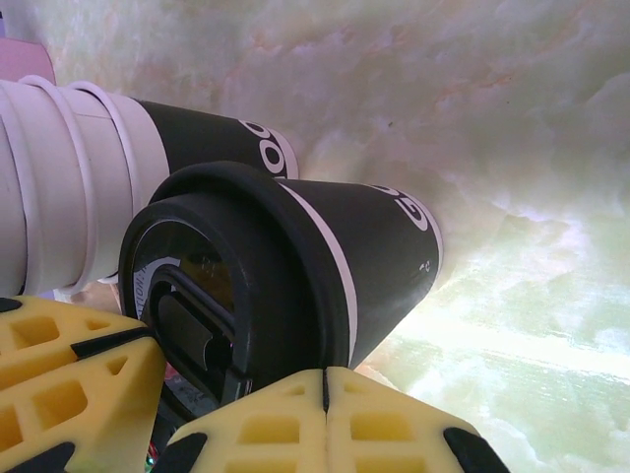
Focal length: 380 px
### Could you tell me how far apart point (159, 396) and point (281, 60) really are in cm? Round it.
The distance is about 19 cm.

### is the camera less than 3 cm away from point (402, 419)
No

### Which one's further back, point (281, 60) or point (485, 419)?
Point (281, 60) is more distant.

